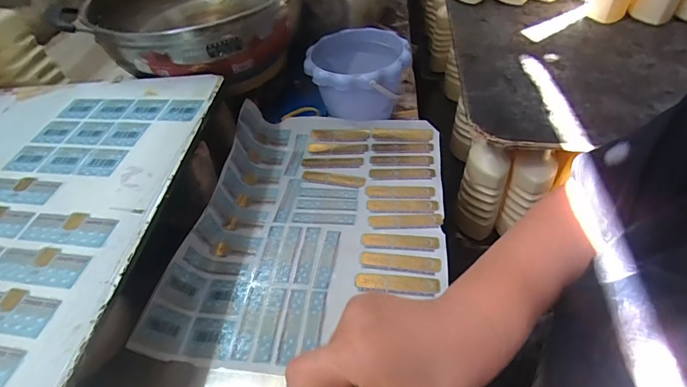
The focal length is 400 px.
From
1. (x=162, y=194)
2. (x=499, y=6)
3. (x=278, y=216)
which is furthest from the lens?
(x=499, y=6)

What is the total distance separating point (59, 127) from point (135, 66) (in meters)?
0.127

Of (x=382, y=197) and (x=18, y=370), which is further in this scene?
(x=382, y=197)

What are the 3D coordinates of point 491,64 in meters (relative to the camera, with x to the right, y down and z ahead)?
(0.269, -0.236, 0.738)

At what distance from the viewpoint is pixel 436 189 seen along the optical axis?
1.792ft

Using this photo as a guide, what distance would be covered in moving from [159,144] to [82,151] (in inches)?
3.75

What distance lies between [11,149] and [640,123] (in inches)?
33.19

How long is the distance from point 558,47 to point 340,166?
0.500 metres

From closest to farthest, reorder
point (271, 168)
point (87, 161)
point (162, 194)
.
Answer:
point (162, 194)
point (87, 161)
point (271, 168)

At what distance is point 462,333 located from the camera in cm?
24.1

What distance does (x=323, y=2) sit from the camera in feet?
2.411

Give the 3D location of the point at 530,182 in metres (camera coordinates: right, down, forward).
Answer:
(0.306, -0.019, 0.660)

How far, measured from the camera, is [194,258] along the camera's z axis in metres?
0.482

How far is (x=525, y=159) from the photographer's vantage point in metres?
0.656

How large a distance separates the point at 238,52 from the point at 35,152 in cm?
27.4

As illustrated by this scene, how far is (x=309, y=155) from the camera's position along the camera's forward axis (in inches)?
24.51

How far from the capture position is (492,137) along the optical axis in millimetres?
583

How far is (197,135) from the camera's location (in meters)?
0.477

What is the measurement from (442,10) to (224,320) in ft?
3.513

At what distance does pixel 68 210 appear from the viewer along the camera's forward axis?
16.02 inches

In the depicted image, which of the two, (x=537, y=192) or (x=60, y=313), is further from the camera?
(x=537, y=192)

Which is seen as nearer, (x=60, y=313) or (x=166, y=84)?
(x=60, y=313)

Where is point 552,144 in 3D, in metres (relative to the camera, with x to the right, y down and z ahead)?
(0.295, -0.070, 0.569)
